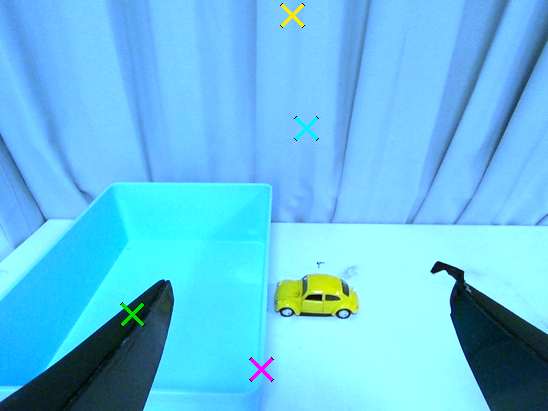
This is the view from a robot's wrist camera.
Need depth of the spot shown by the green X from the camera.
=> around 0.081 m
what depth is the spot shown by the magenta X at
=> around 0.249 m
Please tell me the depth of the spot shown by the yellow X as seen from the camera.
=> around 0.407 m
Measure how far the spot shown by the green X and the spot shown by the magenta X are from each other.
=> around 0.192 m
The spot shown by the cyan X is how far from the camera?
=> around 0.493 m
